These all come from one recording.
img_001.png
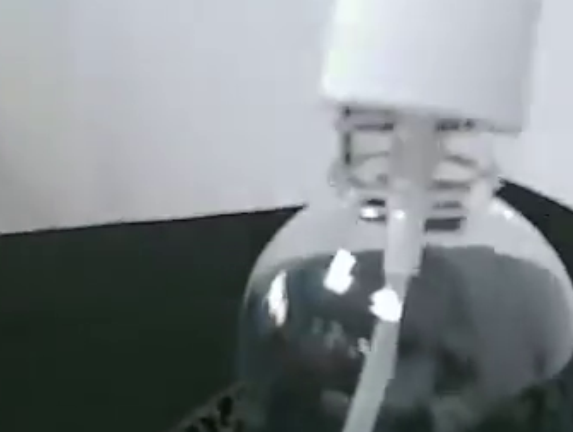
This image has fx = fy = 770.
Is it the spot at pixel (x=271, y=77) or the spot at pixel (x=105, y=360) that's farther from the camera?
Probably the spot at pixel (x=271, y=77).
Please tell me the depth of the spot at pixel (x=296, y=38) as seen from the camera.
Its depth is about 30.2 in.
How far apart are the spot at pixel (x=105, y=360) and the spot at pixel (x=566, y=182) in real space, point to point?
Around 12.6 in.
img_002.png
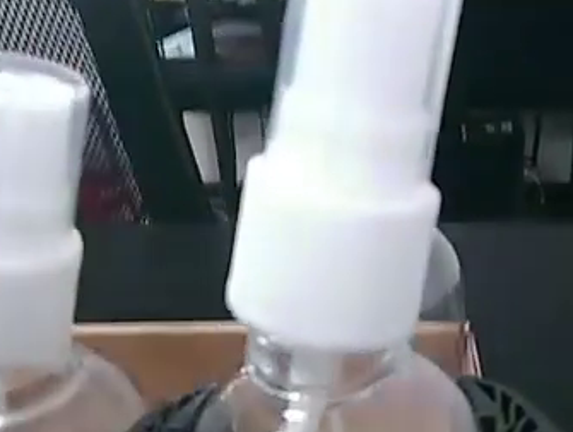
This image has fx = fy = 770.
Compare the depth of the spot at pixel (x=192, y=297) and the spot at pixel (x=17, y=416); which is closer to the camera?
Going with the spot at pixel (x=17, y=416).
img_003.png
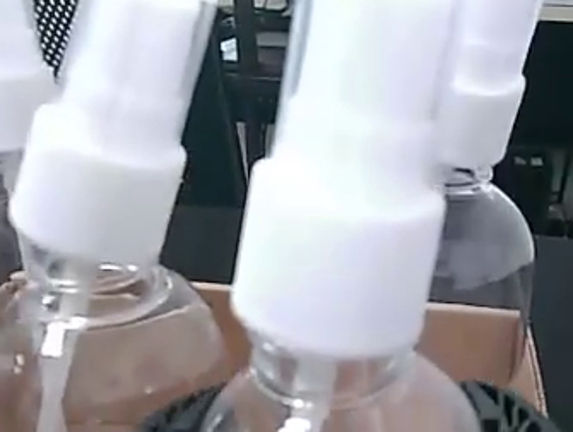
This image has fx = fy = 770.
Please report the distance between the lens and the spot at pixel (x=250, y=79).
It's roughly 55.4 in from the lens.
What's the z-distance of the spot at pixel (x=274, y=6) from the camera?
That's 57.6 in.
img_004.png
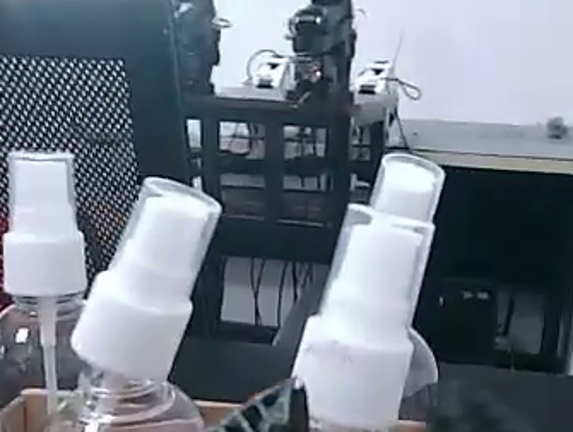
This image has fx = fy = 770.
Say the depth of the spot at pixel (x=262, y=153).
About 58.3 in.
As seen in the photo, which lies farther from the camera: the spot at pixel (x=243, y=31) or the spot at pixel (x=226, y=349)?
It would be the spot at pixel (x=243, y=31).
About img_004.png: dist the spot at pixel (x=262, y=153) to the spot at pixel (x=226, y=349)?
Roughly 41.4 in.
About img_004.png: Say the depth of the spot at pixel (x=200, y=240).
I'd say 7.1 in.
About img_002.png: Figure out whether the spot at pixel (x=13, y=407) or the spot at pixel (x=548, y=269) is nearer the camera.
Should be the spot at pixel (x=13, y=407).
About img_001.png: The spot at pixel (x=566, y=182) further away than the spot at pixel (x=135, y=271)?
yes
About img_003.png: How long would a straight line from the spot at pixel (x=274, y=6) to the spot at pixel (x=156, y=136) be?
Around 54.9 in.
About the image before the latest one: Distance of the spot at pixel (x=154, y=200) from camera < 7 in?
yes
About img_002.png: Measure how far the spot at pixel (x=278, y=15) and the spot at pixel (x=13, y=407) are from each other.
Looks like 51.2 in.
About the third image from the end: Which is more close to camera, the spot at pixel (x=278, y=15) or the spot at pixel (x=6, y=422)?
Looks like the spot at pixel (x=6, y=422).
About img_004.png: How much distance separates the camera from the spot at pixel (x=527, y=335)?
It's roughly 75.5 in from the lens.
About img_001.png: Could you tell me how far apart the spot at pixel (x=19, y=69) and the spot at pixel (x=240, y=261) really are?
That's roughly 57.3 in.
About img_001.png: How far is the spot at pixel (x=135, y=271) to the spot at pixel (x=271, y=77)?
The distance is about 21.1 in.
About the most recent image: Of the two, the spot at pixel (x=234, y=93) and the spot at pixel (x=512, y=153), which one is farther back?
The spot at pixel (x=512, y=153) is deeper.
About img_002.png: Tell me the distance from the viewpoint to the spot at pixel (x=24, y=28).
About 16.8 in.
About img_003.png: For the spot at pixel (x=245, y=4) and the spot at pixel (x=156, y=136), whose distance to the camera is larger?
Probably the spot at pixel (x=245, y=4).
